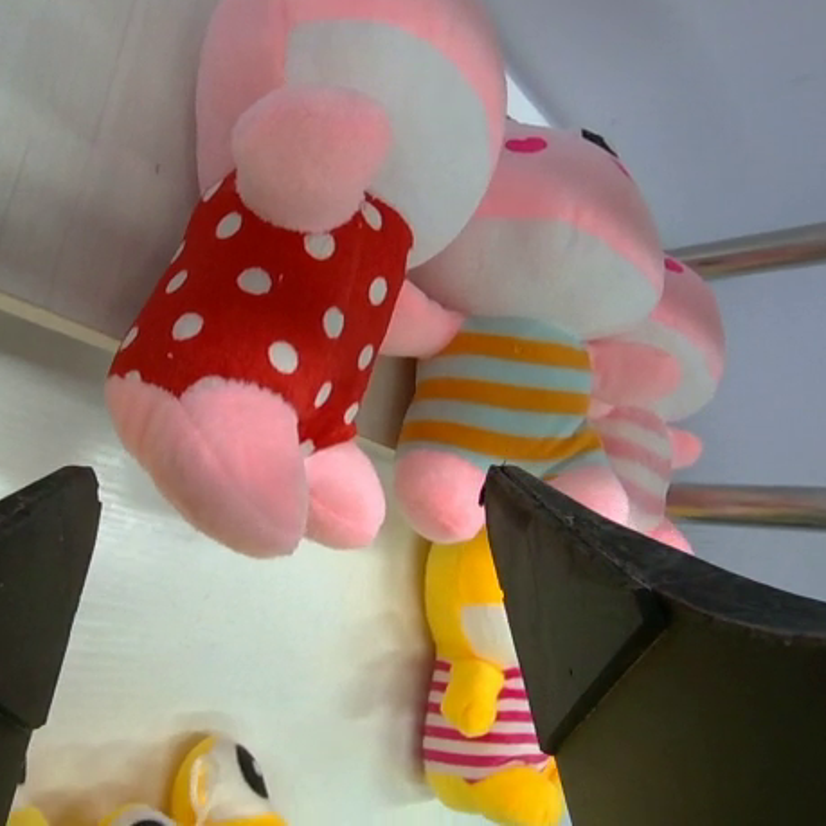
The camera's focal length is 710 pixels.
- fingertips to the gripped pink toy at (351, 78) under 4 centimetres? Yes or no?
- No.
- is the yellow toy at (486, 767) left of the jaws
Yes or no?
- No.
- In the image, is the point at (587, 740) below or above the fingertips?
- Below.
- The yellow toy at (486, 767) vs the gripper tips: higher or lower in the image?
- Lower.
